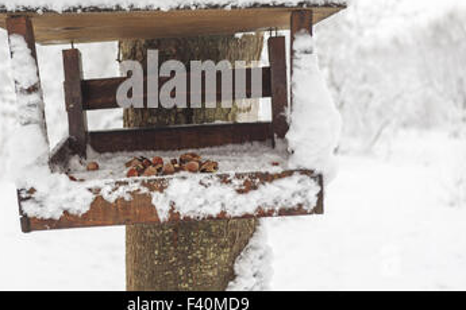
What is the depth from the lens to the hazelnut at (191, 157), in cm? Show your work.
Opposite edges: (179, 158), (201, 157)
Real span parallel to the image plane ≈ 2.6 cm
Span in the image = sqrt((201 - 179)^2 + (158 - 157)^2) = 22 px
Focal length ≈ 620 px
Distance = focal length * real span / span in the image = 620 * 2.6 / 22 = 73.3 cm
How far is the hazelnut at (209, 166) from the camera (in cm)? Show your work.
Opposite edges: (200, 167), (218, 167)
Real span parallel to the image plane ≈ 2.0 cm
Span in the image = 218 - 200 = 18 px
Distance = focal length * real span / span in the image = 620 * 2.0 / 18 = 68.9 cm
